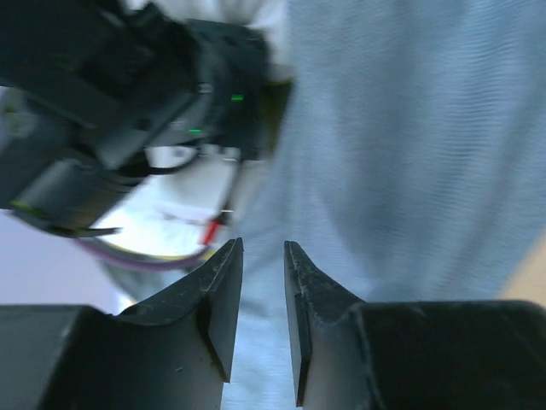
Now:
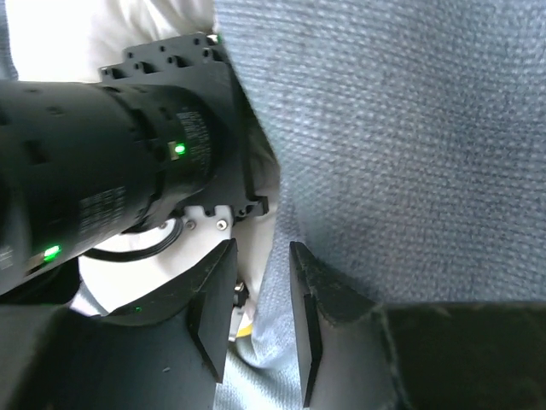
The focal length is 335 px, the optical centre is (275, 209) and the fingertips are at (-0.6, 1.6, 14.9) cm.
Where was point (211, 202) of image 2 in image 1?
[225, 142]
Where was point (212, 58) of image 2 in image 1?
[253, 46]
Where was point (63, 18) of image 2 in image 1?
out of view
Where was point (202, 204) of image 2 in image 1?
[218, 142]
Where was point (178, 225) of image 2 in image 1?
[192, 155]
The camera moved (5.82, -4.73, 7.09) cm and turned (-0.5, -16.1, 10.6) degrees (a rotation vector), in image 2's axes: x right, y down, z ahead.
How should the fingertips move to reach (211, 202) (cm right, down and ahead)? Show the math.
Same point in image 1: (225, 142)
Lens distortion: small
Corrected for the turn = (225, 142) rotated by (0.5, 16.1, -10.6) degrees = (307, 141)
Parallax in x = 307 − 211 = 96 px
Pixels from centre = 307 − 275 = 32 px
Depth = (focal length × move right − pixels from centre × move ahead) ÷ parallax = (335 × 5.82 − 32 × 7.09) ÷ 96 = (1949.7 − 226.88) ÷ 96 = 1722.82 ÷ 96 = 17.9 cm
Right of the camera = (x − centre x) × depth ÷ focal length = (211 − 275) × 17.9 ÷ 335 = -3.4 cm
Down from the camera = (y − centre y) × depth ÷ focal length = (202 − 209) × 17.9 ÷ 335 = -0.4 cm
From the fingertips = (right, down, depth) − fingertips = (-3.4, -0.4, 17.9) − (-0.6, 1.6, 14.9) = (-2.8, -2.0, 3.0) cm
Would the fingertips close on that exact spot? no
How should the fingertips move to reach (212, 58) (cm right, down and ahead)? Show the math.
Same point in image 1: (253, 46)
Lens distortion: small
Corrected for the turn = (253, 46) rotated by (0.5, 16.1, -10.6) degrees = (317, 39)
Parallax in x = 317 − 212 = 105 px
Pixels from centre = 317 − 275 = 42 px
Depth = (focal length × move right − pixels from centre × move ahead) ÷ parallax = (335 × 5.82 − 42 × 7.09) ÷ 105 = (1949.7 − 297.78) ÷ 105 = 1651.92 ÷ 105 = 15.7 cm
Right of the camera = (x − centre x) × depth ÷ focal length = (212 − 275) × 15.7 ÷ 335 = -3.0 cm
Down from the camera = (y − centre y) × depth ÷ focal length = (58 − 209) × 15.7 ÷ 335 = -7.1 cm
From the fingertips = (right, down, depth) − fingertips = (-3.0, -7.1, 15.7) − (-0.6, 1.6, 14.9) = (-2.4, -8.7, 0.8) cm
Would the fingertips close on that exact spot? no
